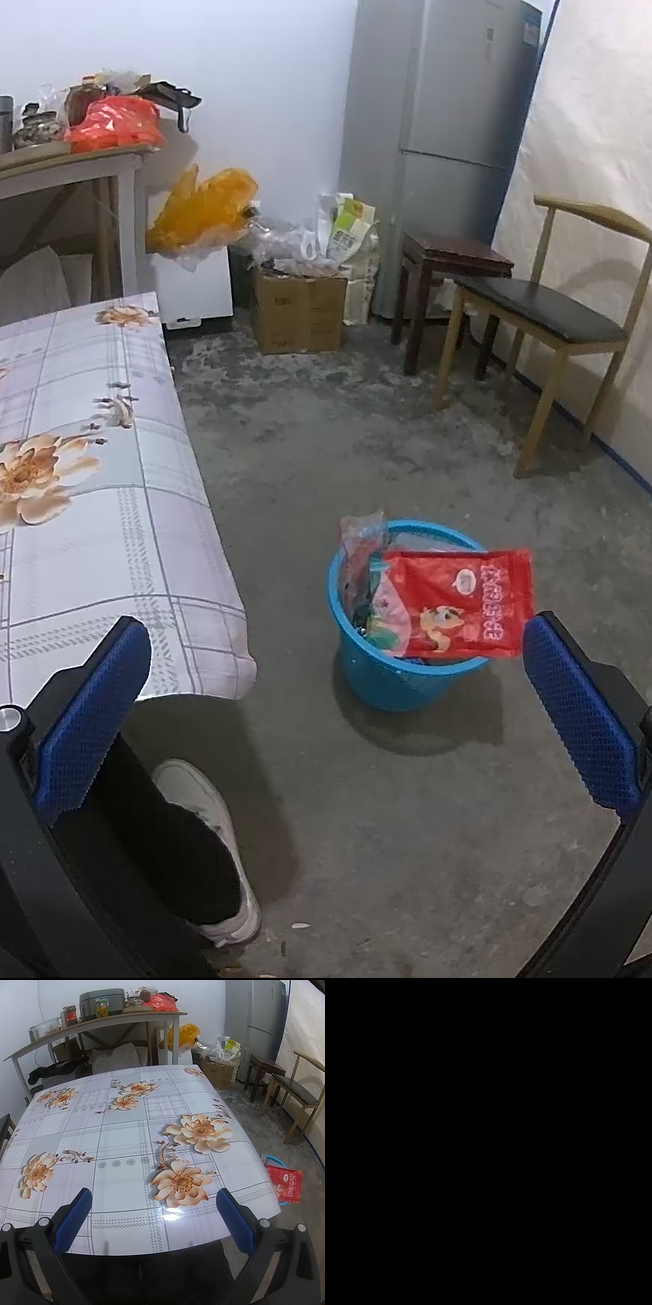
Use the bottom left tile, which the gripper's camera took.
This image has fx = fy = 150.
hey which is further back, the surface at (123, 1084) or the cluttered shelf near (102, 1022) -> the cluttered shelf near (102, 1022)
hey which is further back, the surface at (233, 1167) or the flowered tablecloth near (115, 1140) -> the flowered tablecloth near (115, 1140)
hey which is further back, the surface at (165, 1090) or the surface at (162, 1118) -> the surface at (165, 1090)
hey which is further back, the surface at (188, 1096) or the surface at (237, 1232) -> the surface at (188, 1096)
